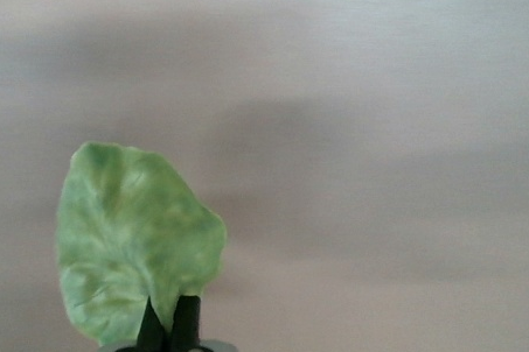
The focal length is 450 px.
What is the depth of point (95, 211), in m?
0.150
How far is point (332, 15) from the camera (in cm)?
22.9
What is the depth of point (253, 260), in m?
0.270
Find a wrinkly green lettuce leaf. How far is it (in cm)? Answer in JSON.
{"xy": [130, 241], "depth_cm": 14.7}
